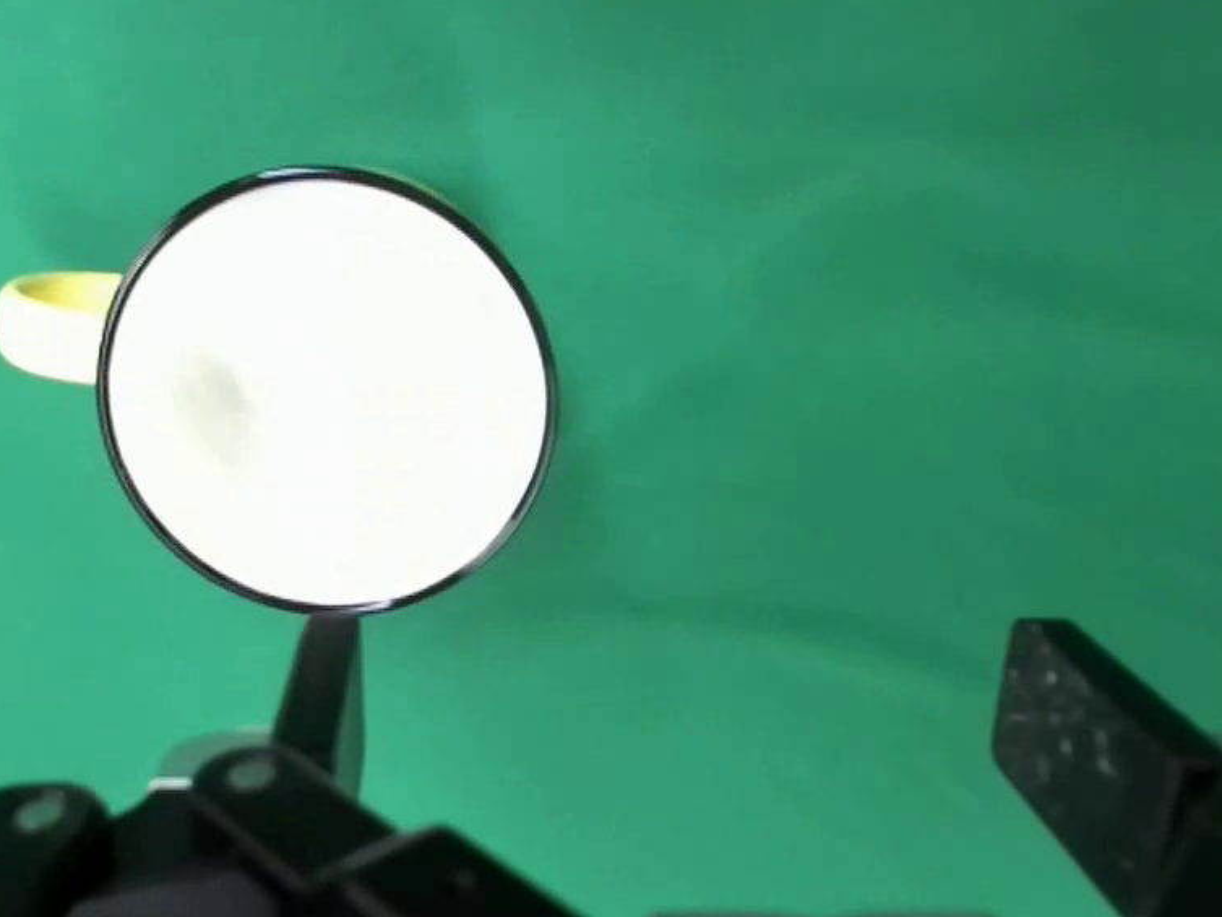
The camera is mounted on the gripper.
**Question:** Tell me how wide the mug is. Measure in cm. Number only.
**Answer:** 9.6

